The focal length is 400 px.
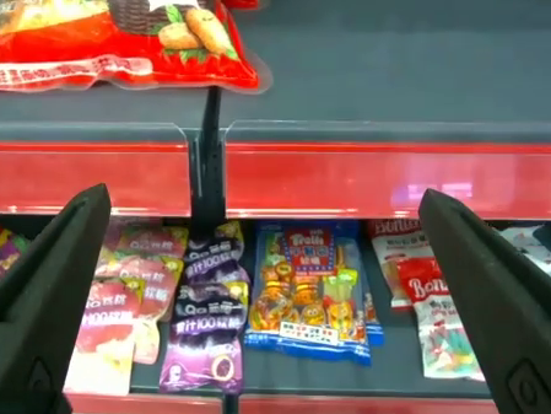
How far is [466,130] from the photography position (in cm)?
19.8

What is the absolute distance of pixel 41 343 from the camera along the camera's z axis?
0.245 feet

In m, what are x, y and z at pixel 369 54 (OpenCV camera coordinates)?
(0.054, -0.088, 0.244)

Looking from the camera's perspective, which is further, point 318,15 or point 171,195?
point 318,15

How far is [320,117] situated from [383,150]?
1.31 inches

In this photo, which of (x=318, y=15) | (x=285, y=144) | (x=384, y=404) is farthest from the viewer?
(x=384, y=404)

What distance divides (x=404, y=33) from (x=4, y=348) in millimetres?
272

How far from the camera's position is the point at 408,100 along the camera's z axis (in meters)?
0.213

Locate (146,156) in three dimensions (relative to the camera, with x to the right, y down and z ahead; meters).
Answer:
(-0.060, -0.023, 0.185)

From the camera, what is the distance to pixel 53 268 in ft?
0.279

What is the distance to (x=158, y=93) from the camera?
0.675 ft

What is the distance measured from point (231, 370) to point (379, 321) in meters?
0.186

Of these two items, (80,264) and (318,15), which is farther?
(318,15)

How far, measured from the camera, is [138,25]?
0.676 feet

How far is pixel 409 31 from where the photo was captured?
26.8 centimetres

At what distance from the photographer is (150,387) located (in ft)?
1.381

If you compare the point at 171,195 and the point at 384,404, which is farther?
the point at 384,404

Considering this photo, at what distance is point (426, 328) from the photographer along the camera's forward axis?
1.543 feet

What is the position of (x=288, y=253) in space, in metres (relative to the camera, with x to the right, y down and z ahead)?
(0.016, 0.058, 0.502)

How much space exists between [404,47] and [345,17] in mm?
50

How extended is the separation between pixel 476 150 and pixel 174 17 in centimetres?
16.2

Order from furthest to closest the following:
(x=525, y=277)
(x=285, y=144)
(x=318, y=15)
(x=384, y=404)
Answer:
1. (x=384, y=404)
2. (x=318, y=15)
3. (x=285, y=144)
4. (x=525, y=277)

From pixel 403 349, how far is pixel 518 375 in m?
0.412
